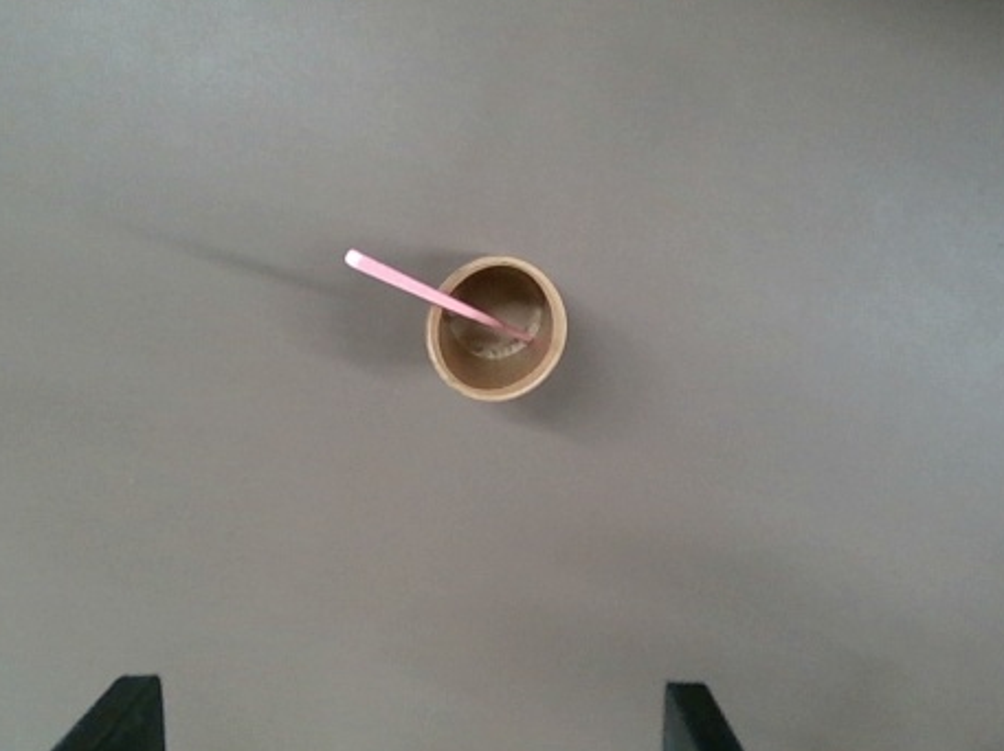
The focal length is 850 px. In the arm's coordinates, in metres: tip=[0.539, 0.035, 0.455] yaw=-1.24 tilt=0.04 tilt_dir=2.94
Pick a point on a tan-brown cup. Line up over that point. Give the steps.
Tan-brown cup: at (475, 350)
Going straight down, the gripper lands at: (468, 382)
Error right in the image ≈ 0.006 m
Error up in the image ≈ 0.024 m
Image right, in the arm's axes = (cos(yaw), sin(yaw)) = (cos(-1.24), sin(-1.24)) = (0.325, -0.946)
Image up, in the arm's axes = (-sin(yaw), cos(yaw)) = (0.946, 0.325)
Move = error right · image right + error up · image up = 0.006 · (0.325, -0.946) + 0.024 · (0.946, 0.325) = (0.025, 0.002) m
Target = tip + move = (0.539, 0.035) + (0.025, 0.002) = (0.564, 0.037) m
Length of the move = √(0.025² + 0.002²) = 0.025 m
Lined up before moving (within 0.02 m)? 0.025 ≥ 0.02, so no
